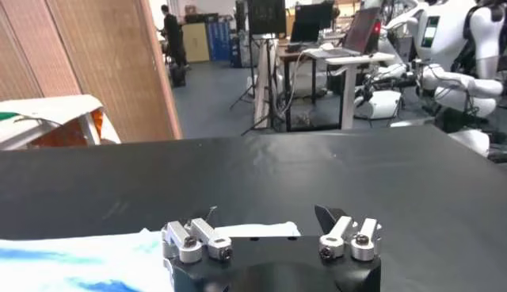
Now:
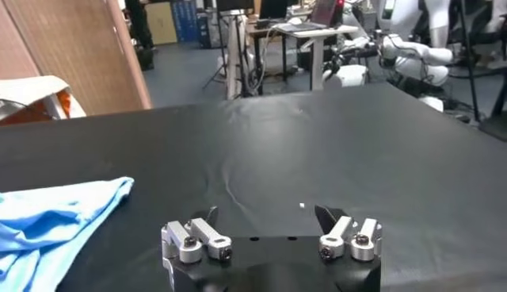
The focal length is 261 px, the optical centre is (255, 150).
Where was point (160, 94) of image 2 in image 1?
[189, 111]
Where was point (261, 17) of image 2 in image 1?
[293, 40]
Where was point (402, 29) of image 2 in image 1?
[444, 58]
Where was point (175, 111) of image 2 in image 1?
[199, 145]
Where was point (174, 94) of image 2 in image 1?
[203, 111]
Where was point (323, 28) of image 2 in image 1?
[357, 55]
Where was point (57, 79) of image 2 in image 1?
[92, 99]
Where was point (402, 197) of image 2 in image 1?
out of view
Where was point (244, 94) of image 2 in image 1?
[271, 116]
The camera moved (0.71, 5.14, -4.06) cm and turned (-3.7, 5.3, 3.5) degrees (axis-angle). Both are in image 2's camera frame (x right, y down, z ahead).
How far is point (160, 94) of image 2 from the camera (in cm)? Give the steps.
Same point in image 1: (189, 111)
Lens distortion: small
With the camera's turn undone = (189, 111) rotated by (3.7, -5.3, -3.5) degrees = (159, 97)
Disparity in y = 97 − 94 = 3 px, too small to triangulate
Estimated depth ≈ 343.2 cm
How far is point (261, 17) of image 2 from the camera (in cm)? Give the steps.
Same point in image 1: (293, 40)
Lens distortion: small
With the camera's turn undone = (293, 40) rotated by (3.7, -5.3, -3.5) degrees = (262, 19)
Disparity in y = 19 − 17 = 2 px, too small to triangulate
Estimated depth ≈ 286.9 cm
